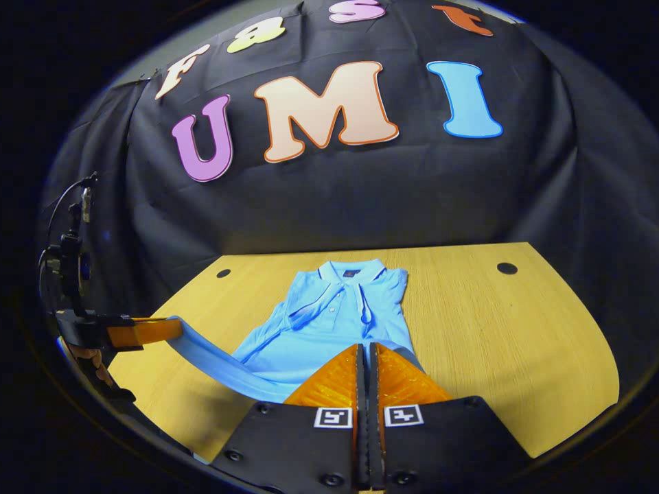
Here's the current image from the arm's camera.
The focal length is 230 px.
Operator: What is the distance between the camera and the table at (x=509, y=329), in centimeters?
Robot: 25 cm
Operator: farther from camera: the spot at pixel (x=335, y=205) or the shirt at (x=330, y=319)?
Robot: the spot at pixel (x=335, y=205)
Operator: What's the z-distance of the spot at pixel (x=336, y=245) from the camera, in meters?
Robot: 0.65 m
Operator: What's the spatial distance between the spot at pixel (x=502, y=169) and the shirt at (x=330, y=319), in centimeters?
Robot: 60 cm
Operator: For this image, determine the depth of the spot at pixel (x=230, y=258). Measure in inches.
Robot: 30 in
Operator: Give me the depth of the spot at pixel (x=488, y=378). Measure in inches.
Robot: 8 in
